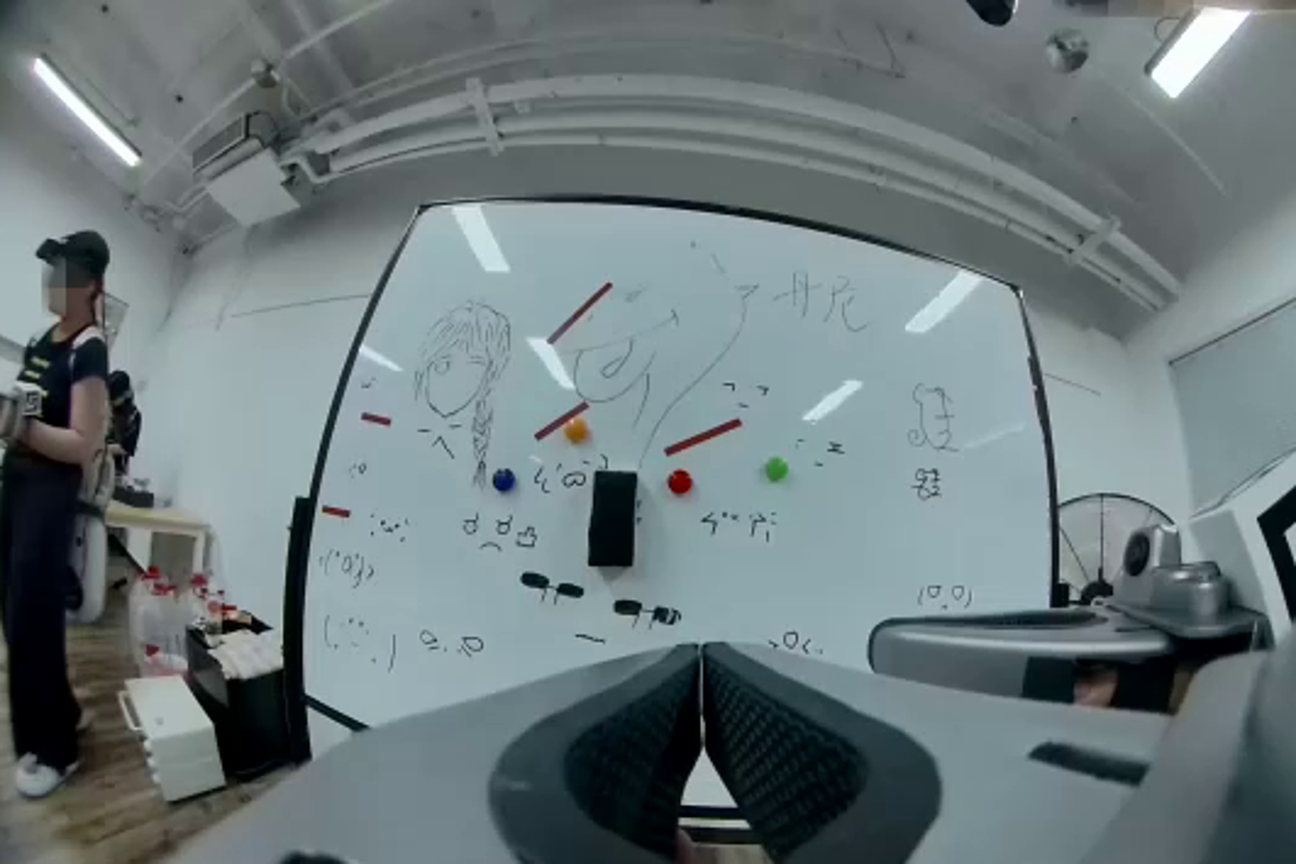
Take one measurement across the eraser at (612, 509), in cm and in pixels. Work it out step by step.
Real span ≈ 10.9 cm
Edge pixels: (612, 472), (612, 567)
Span in the image = 567 - 472 = 95 px
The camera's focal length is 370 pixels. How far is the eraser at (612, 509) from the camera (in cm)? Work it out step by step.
Depth = focal length · real span / span in the image = 370 · 10.9 / 95 = 42.5 cm
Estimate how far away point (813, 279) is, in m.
0.528
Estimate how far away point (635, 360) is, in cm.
48.4
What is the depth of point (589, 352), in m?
0.483
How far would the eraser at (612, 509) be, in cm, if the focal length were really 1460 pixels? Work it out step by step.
Depth = focal length · real span / span in the image = 1460 · 10.9 / 95 = 167.5 cm
